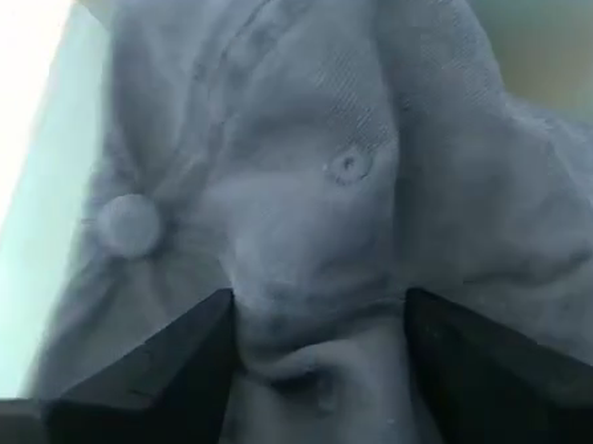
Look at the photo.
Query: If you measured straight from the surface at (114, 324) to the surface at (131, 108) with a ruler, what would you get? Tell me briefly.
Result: The distance is about 3 inches.
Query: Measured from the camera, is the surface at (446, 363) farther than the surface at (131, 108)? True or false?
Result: False.
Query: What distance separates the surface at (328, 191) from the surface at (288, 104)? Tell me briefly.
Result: Looks like 1 inch.
